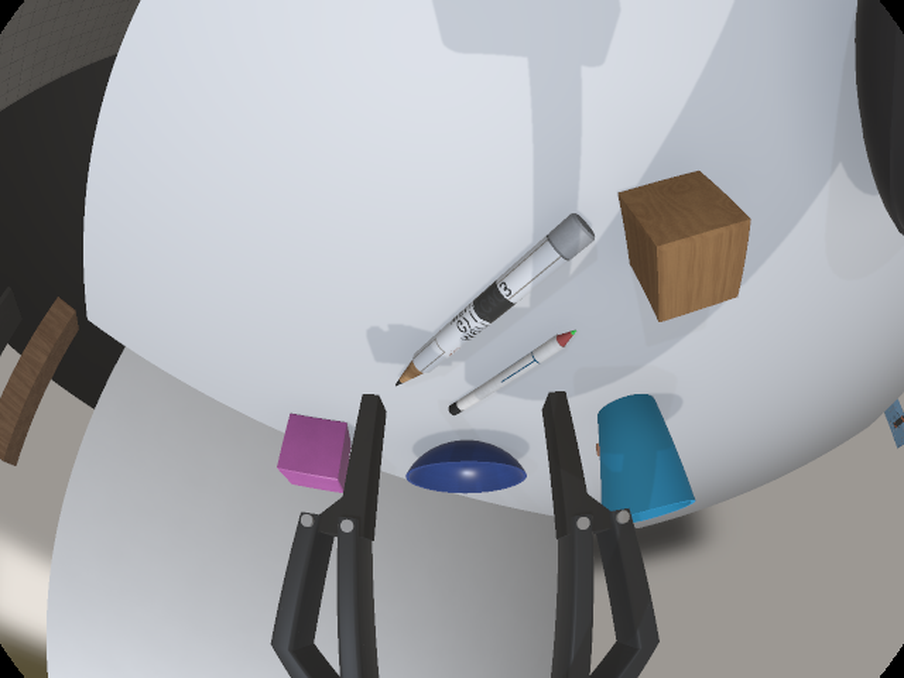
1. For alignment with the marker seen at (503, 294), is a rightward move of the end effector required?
Yep.
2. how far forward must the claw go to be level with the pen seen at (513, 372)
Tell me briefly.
3.3 centimeters ahead.
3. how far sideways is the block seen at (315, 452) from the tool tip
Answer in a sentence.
It's 10.6 centimeters to the left.
